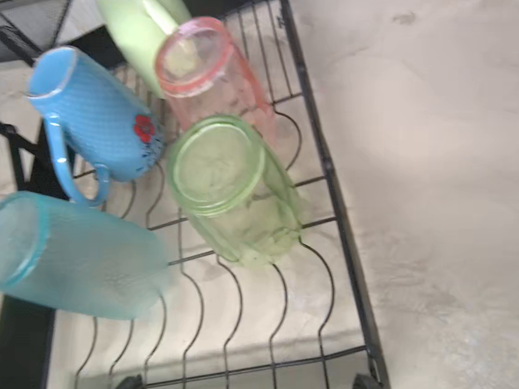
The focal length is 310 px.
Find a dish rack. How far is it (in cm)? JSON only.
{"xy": [249, 348], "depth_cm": 25.3}
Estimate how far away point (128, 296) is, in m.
0.258
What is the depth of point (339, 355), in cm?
22.8
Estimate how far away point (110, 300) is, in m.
0.247
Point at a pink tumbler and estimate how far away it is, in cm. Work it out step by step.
Position in the image: (210, 83)
Edge pixels: (173, 112), (252, 72)
Apparent size = √((252 - 173)² + (112 - 72)²) = 89 px
Actual size ≈ 6.8 cm
Distance = focal length · actual size / apparent size = 310 · 6.8 / 89 = 23.7 cm
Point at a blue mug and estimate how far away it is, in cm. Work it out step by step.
Position in the image: (96, 118)
Edge pixels: (49, 145), (128, 89)
Apparent size = √((128 - 49)² + (145 - 89)²) = 97 px
Actual size ≈ 8.3 cm
Distance = focal length · actual size / apparent size = 310 · 8.3 / 97 = 26.5 cm
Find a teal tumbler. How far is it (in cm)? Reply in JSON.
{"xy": [59, 254], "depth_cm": 19.8}
